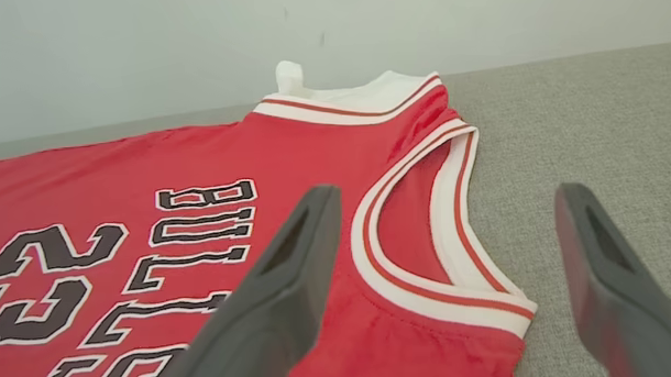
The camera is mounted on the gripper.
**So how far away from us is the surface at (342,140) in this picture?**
I'd say 14.5 in.

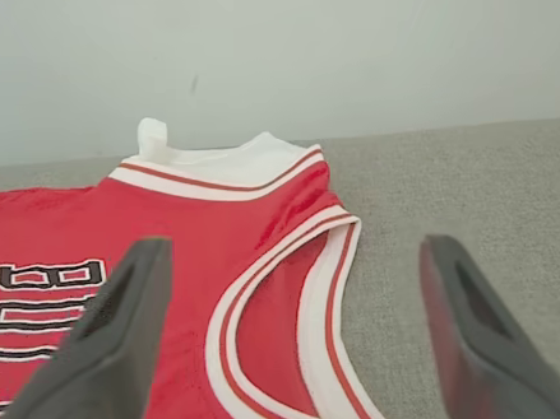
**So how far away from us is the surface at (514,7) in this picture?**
I'd say 21.4 in.

